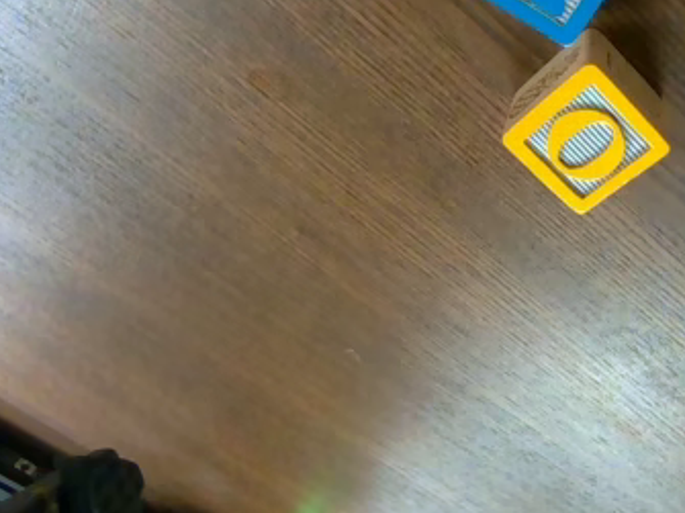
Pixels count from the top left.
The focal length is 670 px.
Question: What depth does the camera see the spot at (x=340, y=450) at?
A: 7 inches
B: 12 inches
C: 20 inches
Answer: B

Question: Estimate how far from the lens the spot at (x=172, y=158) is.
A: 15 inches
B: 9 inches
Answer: B

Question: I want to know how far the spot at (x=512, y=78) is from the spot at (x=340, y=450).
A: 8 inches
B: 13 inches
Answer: A

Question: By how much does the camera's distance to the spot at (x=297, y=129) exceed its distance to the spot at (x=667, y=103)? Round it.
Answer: 2 inches

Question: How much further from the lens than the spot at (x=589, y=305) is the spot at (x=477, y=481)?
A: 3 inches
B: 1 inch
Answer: A

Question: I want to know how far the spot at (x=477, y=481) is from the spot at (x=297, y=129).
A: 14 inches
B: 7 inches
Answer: B

